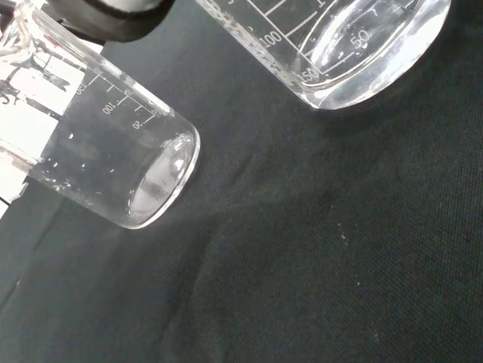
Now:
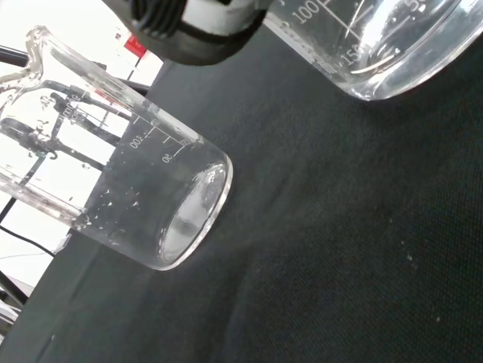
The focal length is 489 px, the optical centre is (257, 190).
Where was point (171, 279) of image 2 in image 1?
[141, 237]
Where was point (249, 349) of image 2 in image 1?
[214, 300]
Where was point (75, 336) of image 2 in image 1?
[44, 283]
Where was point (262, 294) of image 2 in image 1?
[226, 256]
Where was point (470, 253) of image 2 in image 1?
[385, 237]
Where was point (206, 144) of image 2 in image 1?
[177, 117]
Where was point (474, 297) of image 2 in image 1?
[384, 269]
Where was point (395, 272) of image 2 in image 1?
[331, 247]
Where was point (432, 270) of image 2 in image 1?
[358, 247]
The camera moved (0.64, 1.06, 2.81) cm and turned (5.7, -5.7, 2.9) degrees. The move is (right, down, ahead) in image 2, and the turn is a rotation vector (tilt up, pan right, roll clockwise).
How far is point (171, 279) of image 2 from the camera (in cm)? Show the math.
In image 1: (141, 237)
Lens distortion: small
Corrected for the turn = (141, 237) rotated by (-5.7, 5.7, -2.9) degrees = (194, 290)
Disparity in x = 194 - 171 = 23 px
Pixels from centre = 194 - 257 = -63 px
Depth = (focal length × move right - pixels from centre × move ahead) / disparity = (489 × 0.64 - (-63) × 2.81) / 23 = (312.96 - (-177.03)) / 23 = 489.99 / 23 = 21.3 cm
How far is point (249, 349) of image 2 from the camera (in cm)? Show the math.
In image 1: (214, 300)
Lens distortion: small
Corrected for the turn = (214, 300) rotated by (-5.7, 5.7, -2.9) degrees = (269, 353)
Disparity in x = 269 - 249 = 20 px
Pixels from centre = 269 - 257 = 12 px
Depth = (focal length × move right - pixels from centre × move ahead) / disparity = (489 × 0.64 - 12 × 2.81) / 20 = (312.96 - 33.72) / 20 = 279.24 / 20 = 14.0 cm
